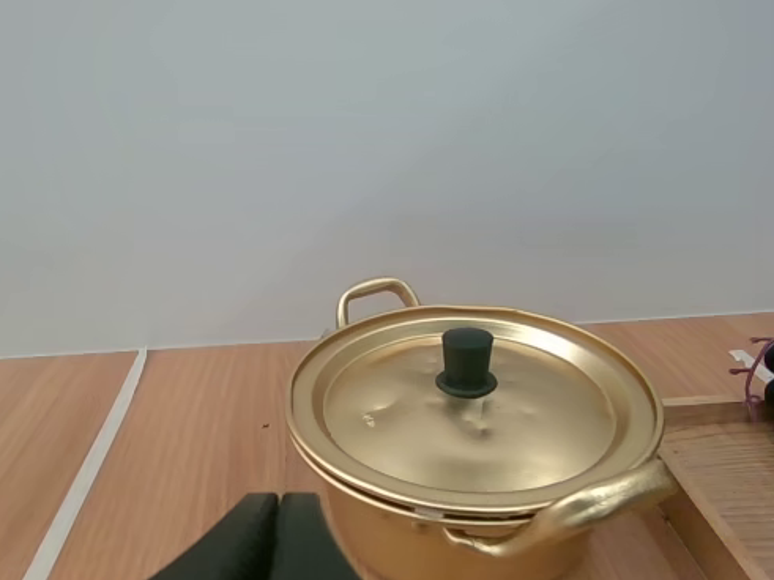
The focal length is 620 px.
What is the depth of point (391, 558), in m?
0.264
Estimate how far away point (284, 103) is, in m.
0.406
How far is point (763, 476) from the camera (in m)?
0.319
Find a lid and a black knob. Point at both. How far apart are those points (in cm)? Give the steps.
Lid: pixel (539, 416), depth ≈ 26.5 cm
Black knob: pixel (468, 361), depth ≈ 27.1 cm
Difference across the image ≈ 3.8 cm
Depth difference = 27.1 - 26.5 = 0.6 cm
Straight-line distance = √(difference across the image² + depth difference²) = √(3.8² + 0.6²) = 3.8 cm
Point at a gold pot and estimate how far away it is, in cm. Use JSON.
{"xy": [462, 544], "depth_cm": 22.9}
